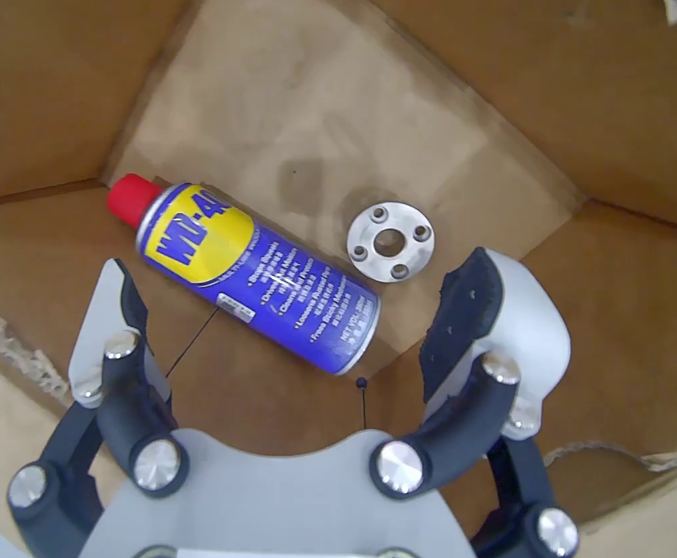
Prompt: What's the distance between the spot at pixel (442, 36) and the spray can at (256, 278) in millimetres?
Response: ~168 mm

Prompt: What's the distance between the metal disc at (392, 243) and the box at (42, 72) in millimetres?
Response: ~222 mm

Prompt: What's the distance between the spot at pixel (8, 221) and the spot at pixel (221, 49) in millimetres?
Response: ~170 mm

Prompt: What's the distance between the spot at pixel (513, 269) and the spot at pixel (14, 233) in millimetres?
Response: ~237 mm

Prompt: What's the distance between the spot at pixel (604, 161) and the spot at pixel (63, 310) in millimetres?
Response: ~281 mm

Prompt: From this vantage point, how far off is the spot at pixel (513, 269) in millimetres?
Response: ~94 mm

